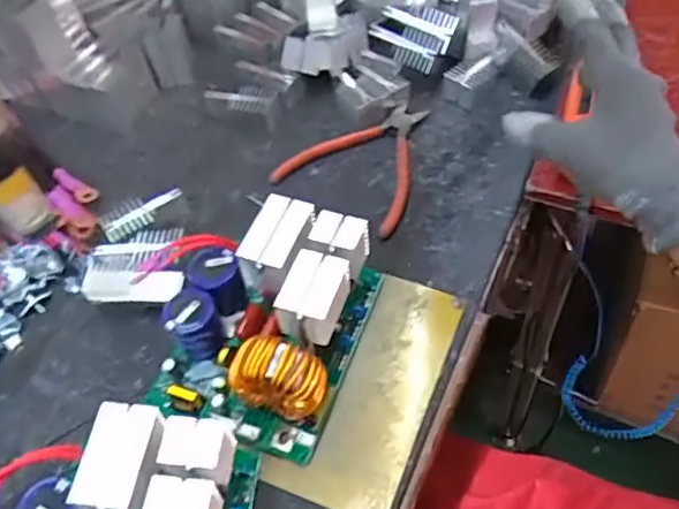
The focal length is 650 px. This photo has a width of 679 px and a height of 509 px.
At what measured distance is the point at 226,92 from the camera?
0.603m

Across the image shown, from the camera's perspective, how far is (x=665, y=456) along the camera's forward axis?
1064 mm

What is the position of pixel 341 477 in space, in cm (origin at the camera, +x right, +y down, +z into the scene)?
(0.1, 13.7, 39.8)

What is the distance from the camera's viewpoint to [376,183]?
1.786 feet

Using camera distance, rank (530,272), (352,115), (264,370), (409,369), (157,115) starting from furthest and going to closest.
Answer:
(530,272), (157,115), (352,115), (409,369), (264,370)

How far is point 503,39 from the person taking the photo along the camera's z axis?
23.85 inches

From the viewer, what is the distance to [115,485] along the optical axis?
1.114ft

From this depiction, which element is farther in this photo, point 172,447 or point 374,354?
point 374,354

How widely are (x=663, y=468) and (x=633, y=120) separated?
89.9cm

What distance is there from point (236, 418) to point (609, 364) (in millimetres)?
690

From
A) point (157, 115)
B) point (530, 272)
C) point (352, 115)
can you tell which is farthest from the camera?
point (530, 272)

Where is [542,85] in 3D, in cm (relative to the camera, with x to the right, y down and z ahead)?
(18.6, -15.5, 59.3)

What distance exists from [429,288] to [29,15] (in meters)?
0.407

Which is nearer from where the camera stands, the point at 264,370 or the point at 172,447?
the point at 172,447

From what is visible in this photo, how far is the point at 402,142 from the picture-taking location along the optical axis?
0.563m

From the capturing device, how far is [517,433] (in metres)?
1.131

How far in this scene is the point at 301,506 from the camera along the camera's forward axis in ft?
1.280

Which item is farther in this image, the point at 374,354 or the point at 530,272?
the point at 530,272

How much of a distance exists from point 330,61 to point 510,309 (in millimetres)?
567

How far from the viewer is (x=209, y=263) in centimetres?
45.3

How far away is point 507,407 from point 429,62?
701 mm

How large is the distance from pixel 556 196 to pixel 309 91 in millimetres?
244

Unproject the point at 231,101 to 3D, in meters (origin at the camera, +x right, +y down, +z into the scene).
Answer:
(-0.100, -0.141, 0.598)
